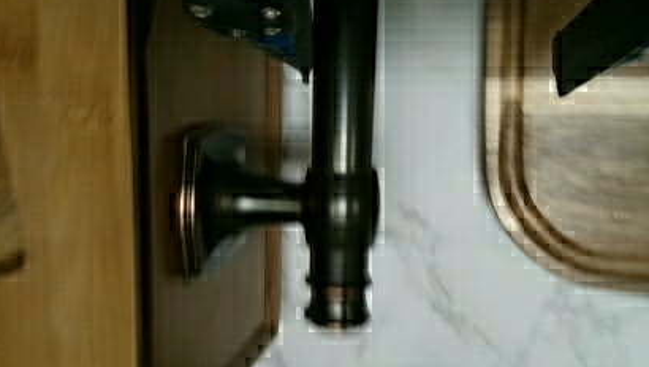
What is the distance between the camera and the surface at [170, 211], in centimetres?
The surface at [170, 211] sits about 15.4 cm away.
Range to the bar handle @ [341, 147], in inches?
Roughly 6.4 in.
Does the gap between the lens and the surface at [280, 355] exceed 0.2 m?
Yes
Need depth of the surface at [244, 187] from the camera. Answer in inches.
6.7 in or so.
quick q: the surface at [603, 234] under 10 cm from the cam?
No
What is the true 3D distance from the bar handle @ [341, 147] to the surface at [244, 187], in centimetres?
My estimate is 3.6 cm.
